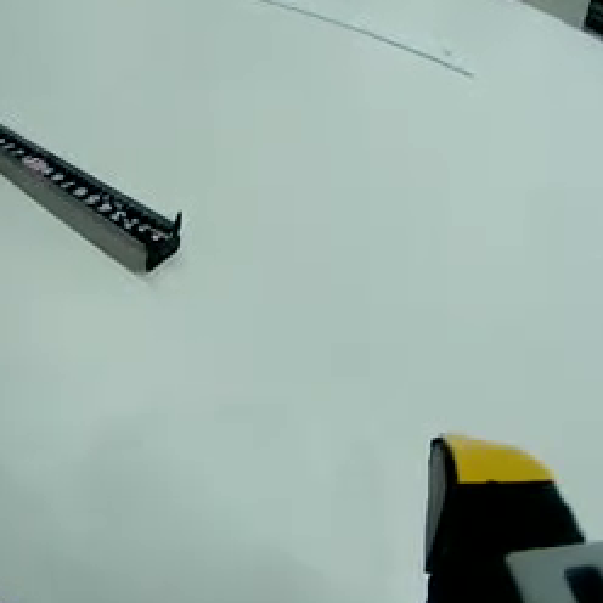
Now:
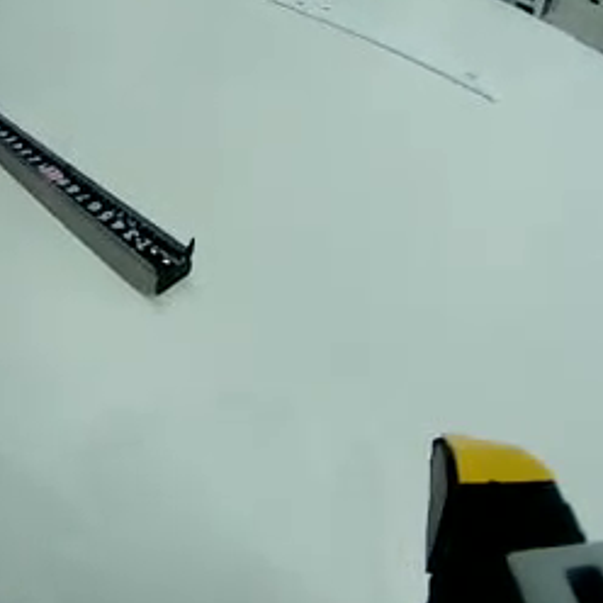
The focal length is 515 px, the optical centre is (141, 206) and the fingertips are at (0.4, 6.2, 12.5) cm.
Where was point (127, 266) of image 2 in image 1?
[117, 246]
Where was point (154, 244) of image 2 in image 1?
[142, 222]
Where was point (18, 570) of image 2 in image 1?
[21, 571]
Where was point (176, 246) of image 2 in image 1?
[163, 223]
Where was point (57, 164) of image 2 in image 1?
[40, 155]
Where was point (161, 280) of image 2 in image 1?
[151, 257]
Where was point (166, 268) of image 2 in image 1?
[155, 245]
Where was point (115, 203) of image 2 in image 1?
[100, 186]
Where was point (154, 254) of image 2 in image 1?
[142, 231]
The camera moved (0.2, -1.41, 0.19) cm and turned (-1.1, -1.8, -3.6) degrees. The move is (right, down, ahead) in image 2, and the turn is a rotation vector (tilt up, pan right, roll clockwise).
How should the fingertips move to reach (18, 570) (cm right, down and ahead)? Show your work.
Same point in image 1: (21, 571)
Lens distortion: too large to triangulate
Depth by eye ~ 14.9 cm
Right of the camera ~ -4.5 cm
Down from the camera ~ 13.2 cm
From the fingertips = (right, down, depth) - fingertips = (-4.5, 13.2, 14.9) - (0.4, 6.2, 12.5) = (-4.9, 7.0, 2.4) cm
Between the fingers? no
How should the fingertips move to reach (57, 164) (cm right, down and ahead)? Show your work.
Same point in image 1: (40, 155)
Lens distortion: small
Without the rotation = (40, 155) rotated by (1.1, 1.8, 3.6) degrees = (60, 140)
Parallax in y = 140 - 164 = -24 px
Pixels from centre = 140 - 206 = -66 px
Depth = (focal length * move down - pixels from centre * move ahead) / parallax = (515 * (-1.41) - (-66) * 0.19) / (-24) = (-726.15 - (-12.54)) / (-24) = -713.61 / (-24) = 29.7 cm
Right of the camera = (x - centre x) * depth / focal length = (57 - 141) * 29.7 / 515 = -4.8 cm
Down from the camera = (y - centre y) * depth / focal length = (164 - 206) * 29.7 / 515 = -2.4 cm
From the fingertips = (right, down, depth) - fingertips = (-4.8, -2.4, 29.7) - (0.4, 6.2, 12.5) = (-5.2, -8.6, 17.2) cm
Between the fingers? no
